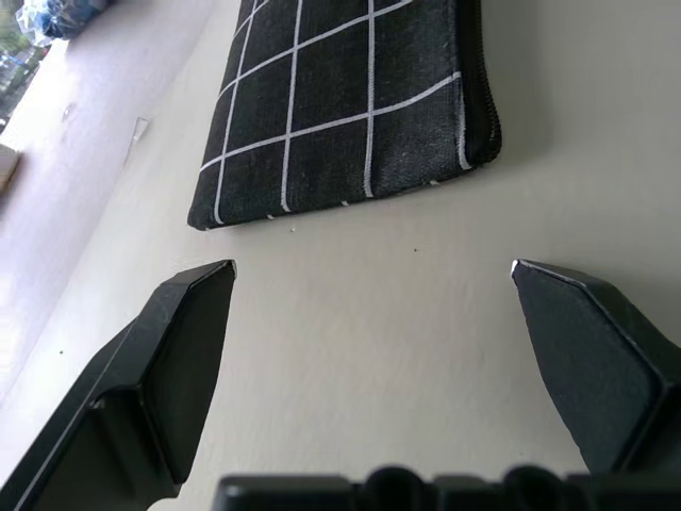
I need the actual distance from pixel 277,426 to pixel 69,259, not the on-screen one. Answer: 21.7 centimeters
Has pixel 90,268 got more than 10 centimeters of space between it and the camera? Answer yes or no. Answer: Yes
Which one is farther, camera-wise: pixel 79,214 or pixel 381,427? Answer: Pixel 79,214
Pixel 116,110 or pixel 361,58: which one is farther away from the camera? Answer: Pixel 116,110
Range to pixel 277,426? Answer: 13.5 centimeters
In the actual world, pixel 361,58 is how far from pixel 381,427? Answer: 12.5 centimeters
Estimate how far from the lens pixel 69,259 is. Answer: 27.5 centimeters
